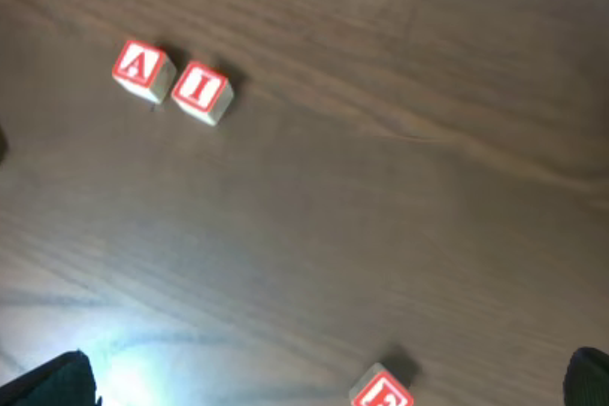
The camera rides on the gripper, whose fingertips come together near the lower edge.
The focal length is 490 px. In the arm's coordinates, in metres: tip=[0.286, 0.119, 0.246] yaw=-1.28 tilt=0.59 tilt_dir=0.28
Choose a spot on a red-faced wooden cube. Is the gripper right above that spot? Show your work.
Red-faced wooden cube: at (202, 93)
Where the gripper would land: (321, 316)
Error right in the picture ≈ -0.085 m
Error up in the picture ≈ 0.155 m
Picture right, in the arm's axes = (cos(yaw), sin(yaw)) = (cos(-1.28), sin(-1.28)) = (0.287, -0.958)
Picture up, in the arm's axes = (-sin(yaw), cos(yaw)) = (0.958, 0.287)
Move = error right * picture right + error up * picture up = -0.085 * (0.287, -0.958) + 0.155 * (0.958, 0.287) = (0.124, 0.126) m
Goal = tip + move = (0.286, 0.119) + (0.124, 0.126) = (0.410, 0.245) m
Length of the move = sqrt(0.124^2 + 0.126^2) = 0.177 m
Lined up (within 0.02 m)? 0.177 >= 0.02, so no
